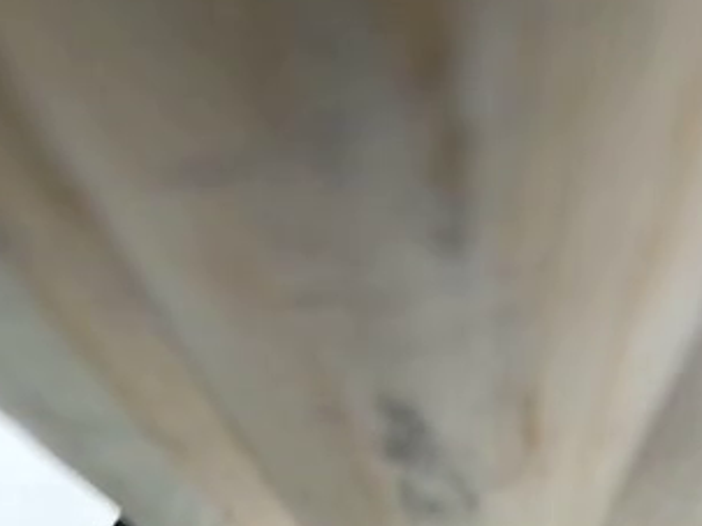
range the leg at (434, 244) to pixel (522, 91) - 0.8 centimetres
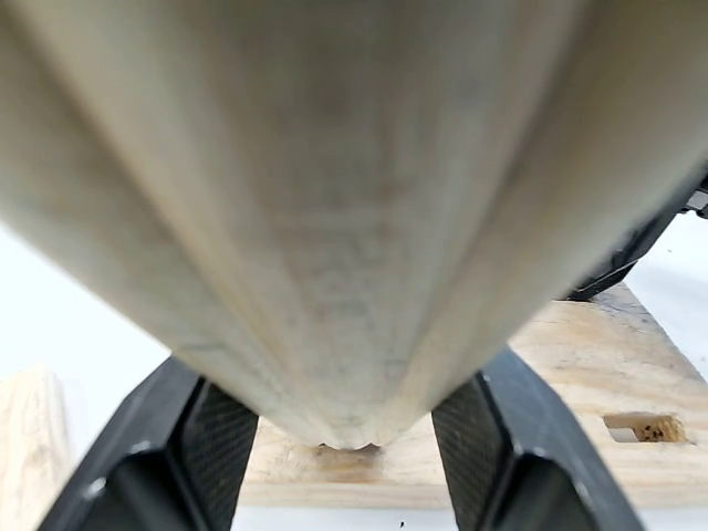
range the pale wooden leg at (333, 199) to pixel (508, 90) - 1.7 centimetres
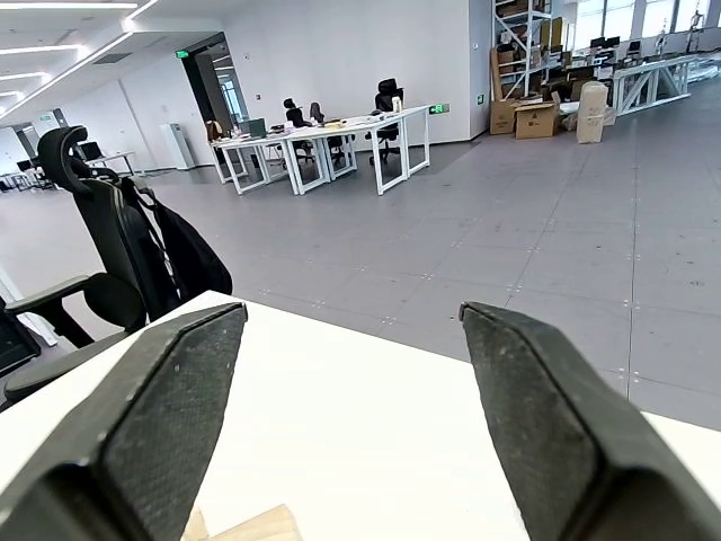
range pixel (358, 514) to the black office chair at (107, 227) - 92.3 centimetres
